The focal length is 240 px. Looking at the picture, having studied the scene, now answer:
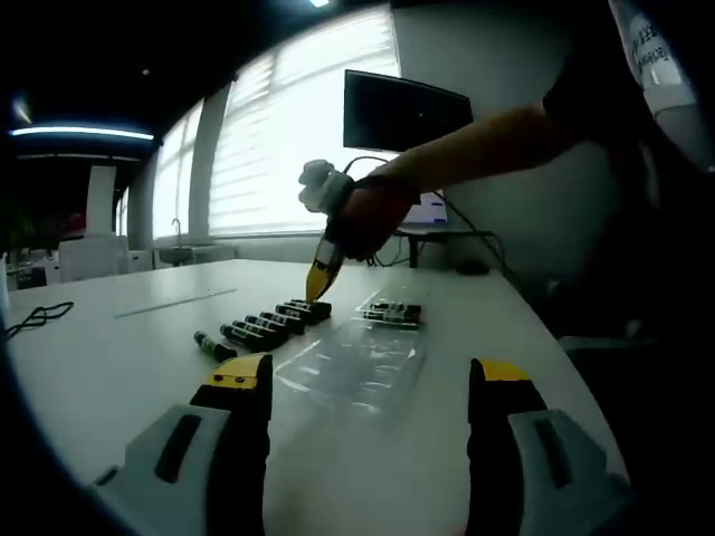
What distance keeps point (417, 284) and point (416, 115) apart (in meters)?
0.762

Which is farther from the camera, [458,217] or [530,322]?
[458,217]

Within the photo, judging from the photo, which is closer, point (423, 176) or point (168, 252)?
point (423, 176)

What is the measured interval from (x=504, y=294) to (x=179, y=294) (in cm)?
72.0

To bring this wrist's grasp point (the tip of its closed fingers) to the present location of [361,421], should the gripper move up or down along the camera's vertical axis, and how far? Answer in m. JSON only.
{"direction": "down", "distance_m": 0.053}

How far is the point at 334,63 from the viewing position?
1.321m

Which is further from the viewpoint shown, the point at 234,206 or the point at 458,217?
the point at 234,206

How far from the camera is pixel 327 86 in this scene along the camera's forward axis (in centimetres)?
135.6

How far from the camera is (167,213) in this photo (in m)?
2.564

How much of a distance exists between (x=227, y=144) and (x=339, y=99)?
4.211 feet

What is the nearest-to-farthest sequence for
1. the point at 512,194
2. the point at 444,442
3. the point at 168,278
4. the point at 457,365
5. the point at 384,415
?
1. the point at 444,442
2. the point at 384,415
3. the point at 457,365
4. the point at 168,278
5. the point at 512,194

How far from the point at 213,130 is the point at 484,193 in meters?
2.736

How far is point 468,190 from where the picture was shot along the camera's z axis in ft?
3.487

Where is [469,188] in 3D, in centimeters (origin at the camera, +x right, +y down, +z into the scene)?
(53.0, -36.8, 105.9)

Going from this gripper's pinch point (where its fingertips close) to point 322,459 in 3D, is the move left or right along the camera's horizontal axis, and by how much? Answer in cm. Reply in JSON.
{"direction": "left", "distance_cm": 2.0}

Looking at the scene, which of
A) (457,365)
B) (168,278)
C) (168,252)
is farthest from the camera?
(168,252)

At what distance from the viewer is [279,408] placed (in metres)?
0.137

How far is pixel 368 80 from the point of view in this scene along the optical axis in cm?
77.9

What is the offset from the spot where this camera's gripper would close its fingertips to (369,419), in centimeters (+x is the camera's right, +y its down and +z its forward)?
(0.6, 5.3, 0.6)

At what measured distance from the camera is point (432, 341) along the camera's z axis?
0.810ft

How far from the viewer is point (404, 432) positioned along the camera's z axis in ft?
0.379

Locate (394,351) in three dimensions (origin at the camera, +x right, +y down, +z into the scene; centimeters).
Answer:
(3.2, 9.3, 23.2)

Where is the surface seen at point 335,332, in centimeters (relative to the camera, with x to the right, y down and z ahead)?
(-3.5, 8.8, 28.7)

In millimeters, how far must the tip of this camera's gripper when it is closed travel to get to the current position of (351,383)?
71

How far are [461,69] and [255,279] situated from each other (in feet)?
5.076

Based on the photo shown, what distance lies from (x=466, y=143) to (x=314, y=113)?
154.3cm

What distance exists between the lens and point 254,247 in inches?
67.28
